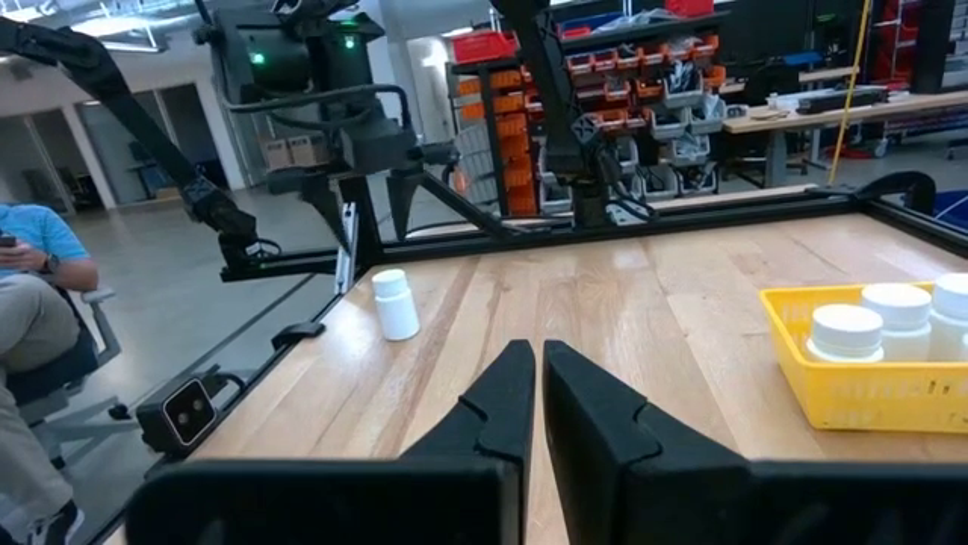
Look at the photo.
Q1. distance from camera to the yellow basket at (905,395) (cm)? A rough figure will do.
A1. about 29 centimeters

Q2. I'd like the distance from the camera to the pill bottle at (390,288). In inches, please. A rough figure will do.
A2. about 21 inches

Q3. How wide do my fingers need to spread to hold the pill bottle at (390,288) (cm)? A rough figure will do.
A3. about 4 centimeters

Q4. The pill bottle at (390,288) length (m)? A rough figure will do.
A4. about 0.08 meters

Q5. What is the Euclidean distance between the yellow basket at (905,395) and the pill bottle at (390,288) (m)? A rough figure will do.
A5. about 0.43 meters

